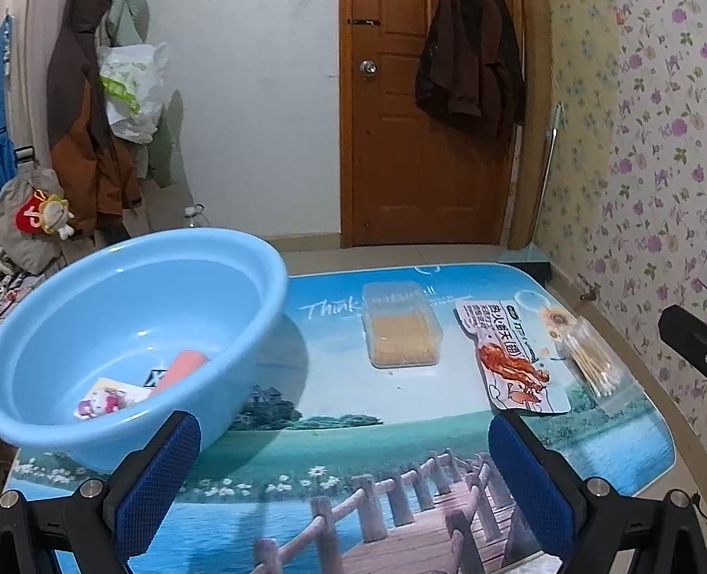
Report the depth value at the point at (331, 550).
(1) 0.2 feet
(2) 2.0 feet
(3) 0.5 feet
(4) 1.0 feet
3
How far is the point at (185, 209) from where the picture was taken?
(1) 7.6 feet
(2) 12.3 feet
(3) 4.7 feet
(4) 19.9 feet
3
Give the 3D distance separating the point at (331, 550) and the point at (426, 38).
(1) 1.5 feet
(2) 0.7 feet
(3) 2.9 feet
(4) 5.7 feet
4
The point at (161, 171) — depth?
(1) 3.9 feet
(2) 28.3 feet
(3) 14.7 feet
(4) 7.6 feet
1
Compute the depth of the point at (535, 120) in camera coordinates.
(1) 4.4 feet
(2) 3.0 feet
1
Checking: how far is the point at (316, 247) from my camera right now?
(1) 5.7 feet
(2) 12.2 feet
1
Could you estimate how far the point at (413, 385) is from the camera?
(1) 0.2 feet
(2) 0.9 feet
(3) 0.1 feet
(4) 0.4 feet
2
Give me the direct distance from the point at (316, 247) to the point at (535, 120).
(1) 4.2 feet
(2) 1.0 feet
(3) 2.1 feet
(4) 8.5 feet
1
